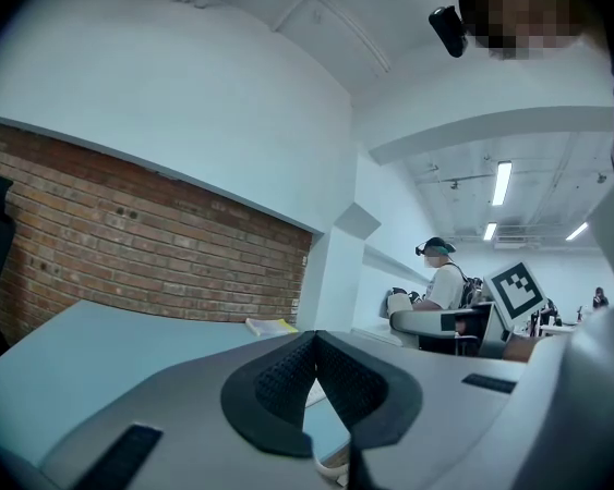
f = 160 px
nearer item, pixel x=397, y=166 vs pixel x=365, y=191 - pixel x=365, y=191
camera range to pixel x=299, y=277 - 114.8 cm
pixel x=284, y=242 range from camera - 108.0 cm
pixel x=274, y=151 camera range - 88.6 cm
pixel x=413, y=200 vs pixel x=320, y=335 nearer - pixel x=320, y=335
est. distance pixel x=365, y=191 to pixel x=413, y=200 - 205.7 cm
